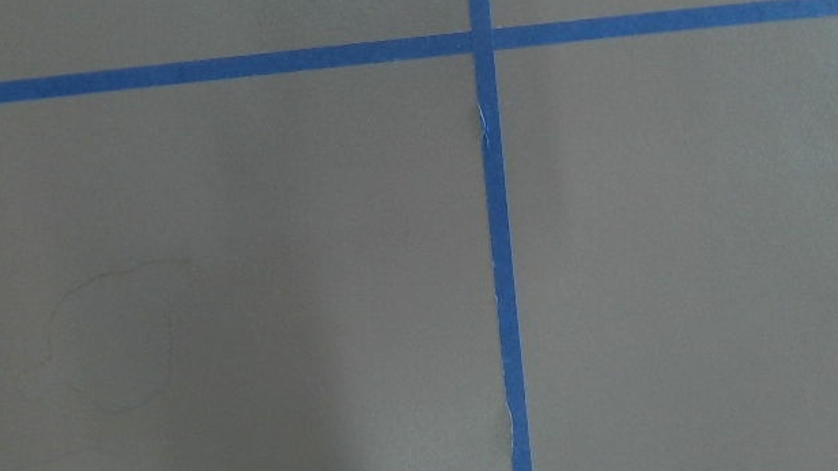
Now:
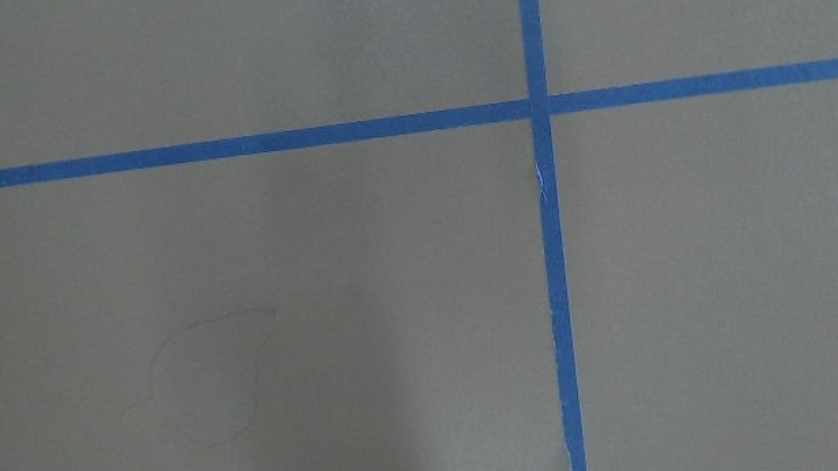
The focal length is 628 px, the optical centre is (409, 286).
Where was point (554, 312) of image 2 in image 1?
[496, 264]
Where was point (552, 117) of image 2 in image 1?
[496, 53]
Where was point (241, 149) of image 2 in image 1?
[150, 79]
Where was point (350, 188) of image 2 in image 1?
[274, 126]
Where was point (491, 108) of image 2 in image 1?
[430, 40]
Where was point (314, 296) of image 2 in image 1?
[235, 246]
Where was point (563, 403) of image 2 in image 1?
[505, 361]
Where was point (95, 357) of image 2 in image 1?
out of view
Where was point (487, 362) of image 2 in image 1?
[425, 318]
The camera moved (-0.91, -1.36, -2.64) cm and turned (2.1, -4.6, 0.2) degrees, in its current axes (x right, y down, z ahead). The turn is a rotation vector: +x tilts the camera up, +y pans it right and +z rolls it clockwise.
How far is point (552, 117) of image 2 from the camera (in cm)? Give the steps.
Same point in image 1: (496, 53)
Lens distortion: small
Corrected for the turn = (496, 53) rotated by (-2.1, 4.6, -0.2) degrees = (546, 75)
Disparity in y = 75 − 117 = -42 px
Pixels from centre = 75 − 286 = -211 px
Depth = (focal length × move down − pixels from centre × move ahead) / disparity = (628 × (-1.36) − (-211) × (-2.64)) / (-42) = (-854.08 − 557.04) / (-42) = -1411.12 / (-42) = 33.6 cm
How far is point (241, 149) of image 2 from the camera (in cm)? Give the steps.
Same point in image 1: (150, 79)
Lens distortion: small
Corrected for the turn = (150, 79) rotated by (-2.1, 4.6, -0.2) degrees = (209, 111)
Disparity in y = 111 − 149 = -38 px
Pixels from centre = 111 − 286 = -175 px
Depth = (focal length × move down − pixels from centre × move ahead) / disparity = (628 × (-1.36) − (-175) × (-2.64)) / (-38) = (-854.08 − 462) / (-38) = -1316.08 / (-38) = 34.6 cm
